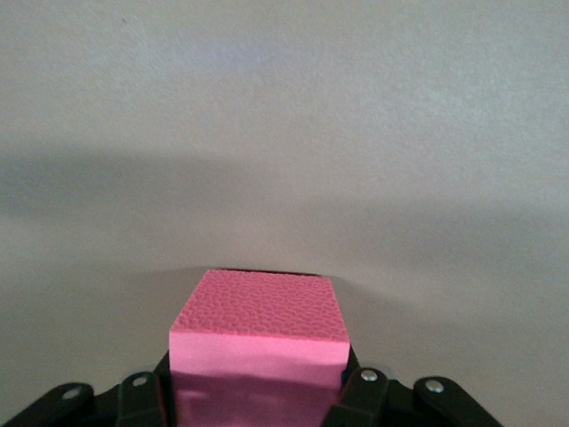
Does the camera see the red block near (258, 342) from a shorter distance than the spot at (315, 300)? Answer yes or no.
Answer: yes
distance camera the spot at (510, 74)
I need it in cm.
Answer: about 16 centimeters
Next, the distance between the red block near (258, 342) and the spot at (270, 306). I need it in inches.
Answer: about 1 inch
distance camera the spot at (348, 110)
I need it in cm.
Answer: about 16 centimeters
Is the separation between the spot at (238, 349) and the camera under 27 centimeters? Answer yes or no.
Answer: yes
